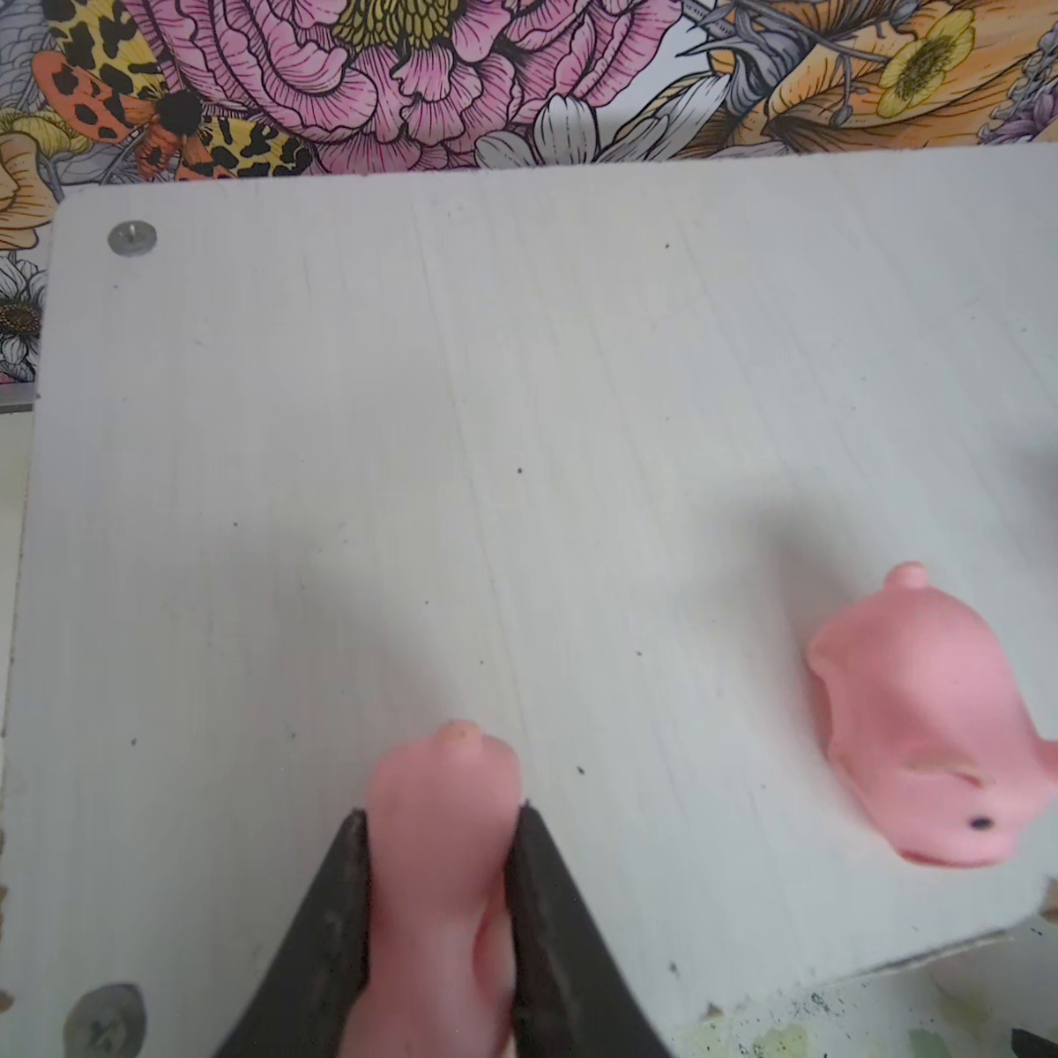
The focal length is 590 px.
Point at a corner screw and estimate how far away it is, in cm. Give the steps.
Location: (104, 1012)
Endpoints: (66, 1020), (146, 1020)
Size in the image = 146 - 66 = 80 px
True size ≈ 1.2 cm
Distance = focal length * true size / size in the image = 590 * 1.2 / 80 = 8.8 cm
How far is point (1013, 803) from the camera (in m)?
0.097
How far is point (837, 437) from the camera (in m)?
0.153
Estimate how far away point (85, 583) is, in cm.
12.0
